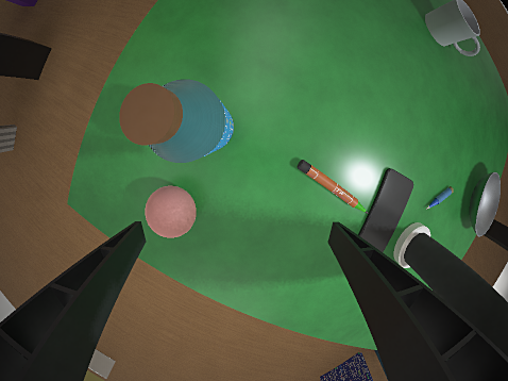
In the hand cam, gripper up or down to aim squarely at the spot at [309, 11]?
Up.
you're the gripper. is the bottle less than 10 centimetres from your fingertips? True or false?
True.
The gripper tips — how far from the phone?
28.7 centimetres.
Does the marker at [441, 197] sit on the left-hand side of the gripper in this picture? True or false?
False.
How do I get my jaws over to the spot at [271, 159]? Need all three directions.
4.5 centimetres to the right; 0.1 centimetres up; 17.1 centimetres forward.
Please estimate how far the spot at [309, 11] lies ahead of the gripper tips along its pointing axis.
19.4 centimetres.
Looking down from my wrist, is the ball off to my left? True or false?
True.
